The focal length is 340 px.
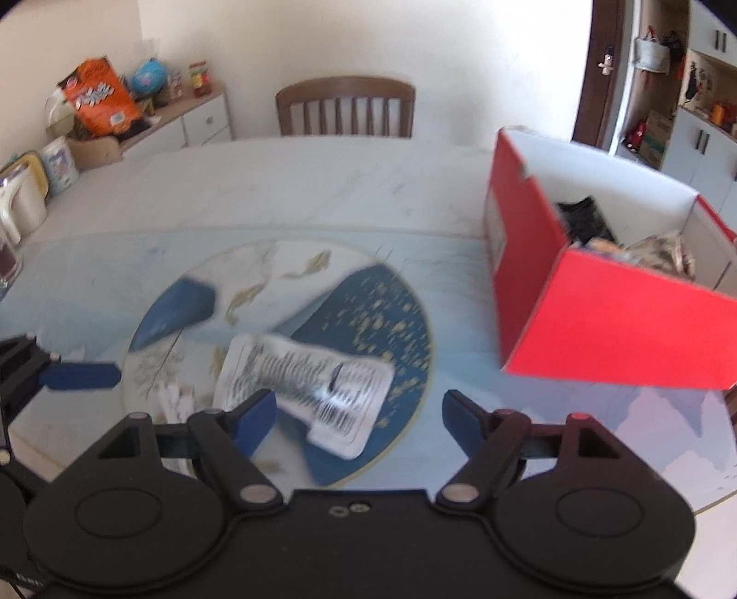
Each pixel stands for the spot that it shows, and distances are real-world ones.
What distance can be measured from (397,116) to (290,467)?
3.700ft

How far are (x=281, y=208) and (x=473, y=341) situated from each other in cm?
26.0

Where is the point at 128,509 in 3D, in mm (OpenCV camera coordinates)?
(-40, 33, 42)

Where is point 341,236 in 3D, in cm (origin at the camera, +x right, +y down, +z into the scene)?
(-1.8, -7.7, 32.9)

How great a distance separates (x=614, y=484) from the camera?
1.89 inches

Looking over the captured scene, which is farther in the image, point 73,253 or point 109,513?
point 73,253

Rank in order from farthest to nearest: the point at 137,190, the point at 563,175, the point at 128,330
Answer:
1. the point at 137,190
2. the point at 563,175
3. the point at 128,330

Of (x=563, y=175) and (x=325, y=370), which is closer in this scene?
(x=325, y=370)

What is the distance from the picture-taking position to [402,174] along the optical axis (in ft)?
1.40

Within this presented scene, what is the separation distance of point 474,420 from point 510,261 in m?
0.17

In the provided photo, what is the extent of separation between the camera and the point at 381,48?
86.0 centimetres

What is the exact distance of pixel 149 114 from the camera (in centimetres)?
81.6

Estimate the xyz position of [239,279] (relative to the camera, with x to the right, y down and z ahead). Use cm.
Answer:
(-10.7, -3.1, 29.1)

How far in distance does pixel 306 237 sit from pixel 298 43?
0.99 metres

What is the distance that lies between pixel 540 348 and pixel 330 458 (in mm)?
143

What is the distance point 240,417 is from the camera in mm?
102

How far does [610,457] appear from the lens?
0.06 metres

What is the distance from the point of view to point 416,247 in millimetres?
316

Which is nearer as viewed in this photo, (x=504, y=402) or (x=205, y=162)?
(x=504, y=402)

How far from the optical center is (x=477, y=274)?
290 millimetres

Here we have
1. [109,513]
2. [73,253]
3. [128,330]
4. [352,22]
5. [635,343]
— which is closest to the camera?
[109,513]

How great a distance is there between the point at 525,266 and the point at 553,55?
113.8cm

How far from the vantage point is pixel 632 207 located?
282 mm
